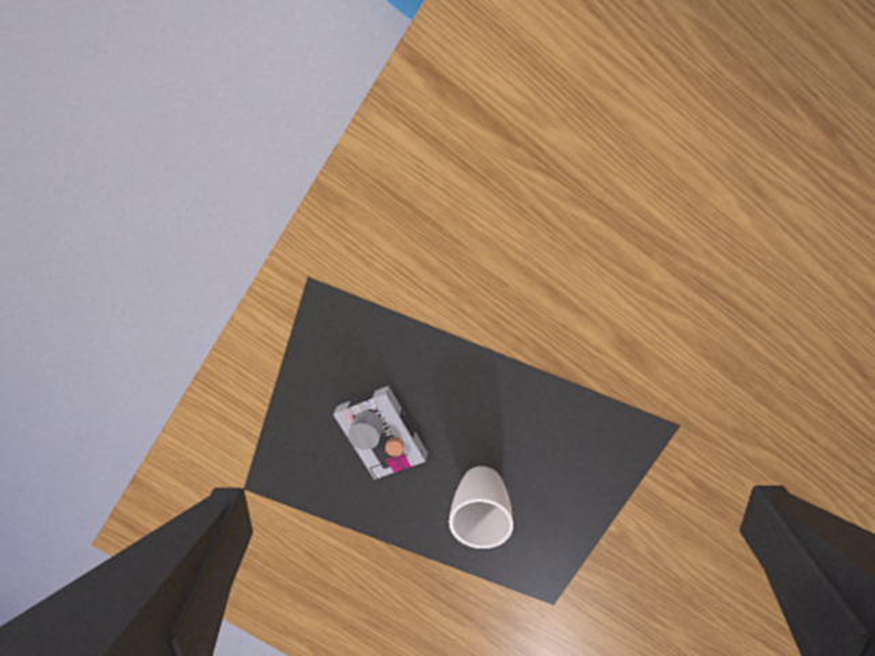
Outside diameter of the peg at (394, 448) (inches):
0.5
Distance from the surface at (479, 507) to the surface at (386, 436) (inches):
3.8
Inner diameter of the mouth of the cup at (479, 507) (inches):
1.6
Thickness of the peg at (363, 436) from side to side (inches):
0.9
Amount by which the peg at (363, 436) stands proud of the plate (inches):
0.7
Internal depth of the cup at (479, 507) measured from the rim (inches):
1.6
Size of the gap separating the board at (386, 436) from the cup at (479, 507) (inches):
1.3
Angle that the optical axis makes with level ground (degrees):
66
